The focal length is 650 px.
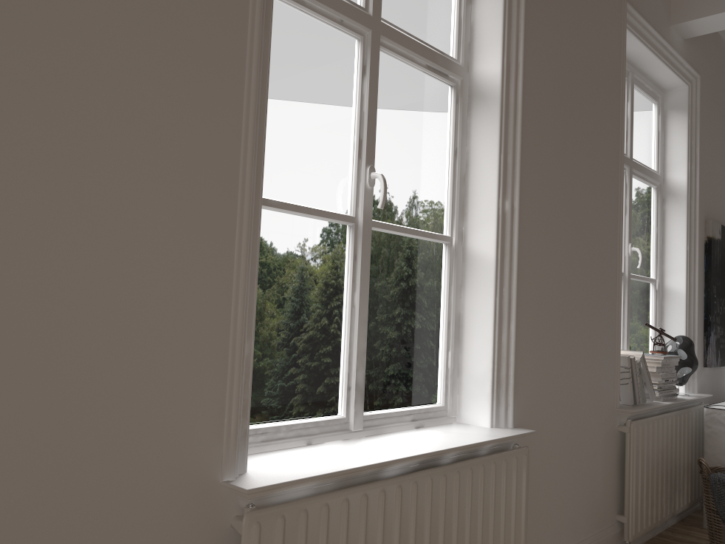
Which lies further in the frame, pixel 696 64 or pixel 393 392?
pixel 696 64

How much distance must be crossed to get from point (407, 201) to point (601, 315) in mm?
1205

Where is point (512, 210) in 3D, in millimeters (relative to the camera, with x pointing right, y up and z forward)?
(538, 221, 2349)

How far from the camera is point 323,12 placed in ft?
6.28

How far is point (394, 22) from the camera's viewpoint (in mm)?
2188

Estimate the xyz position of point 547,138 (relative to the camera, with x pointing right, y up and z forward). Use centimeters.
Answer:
(72, 52, 254)

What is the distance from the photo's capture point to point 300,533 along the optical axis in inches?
57.8

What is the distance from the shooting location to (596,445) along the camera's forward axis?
285 cm

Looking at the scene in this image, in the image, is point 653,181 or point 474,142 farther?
point 653,181

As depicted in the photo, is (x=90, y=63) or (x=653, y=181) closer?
(x=90, y=63)

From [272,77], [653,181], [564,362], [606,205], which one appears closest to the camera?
[272,77]

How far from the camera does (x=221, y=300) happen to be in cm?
141

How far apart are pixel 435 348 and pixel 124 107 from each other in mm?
1432

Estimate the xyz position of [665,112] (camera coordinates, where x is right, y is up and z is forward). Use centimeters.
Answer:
(188, 99, 407)

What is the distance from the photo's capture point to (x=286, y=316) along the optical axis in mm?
1821

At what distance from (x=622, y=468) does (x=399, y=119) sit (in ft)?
6.54

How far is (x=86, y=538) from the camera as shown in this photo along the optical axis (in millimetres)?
1188

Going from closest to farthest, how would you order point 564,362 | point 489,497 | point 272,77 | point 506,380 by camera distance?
1. point 272,77
2. point 489,497
3. point 506,380
4. point 564,362

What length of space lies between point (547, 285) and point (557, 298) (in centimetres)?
9

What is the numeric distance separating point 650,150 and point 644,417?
1.69 m

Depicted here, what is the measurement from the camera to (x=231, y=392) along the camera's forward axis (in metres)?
1.42

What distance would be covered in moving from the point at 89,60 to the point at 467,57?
1.59 metres

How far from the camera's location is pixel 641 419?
3045mm
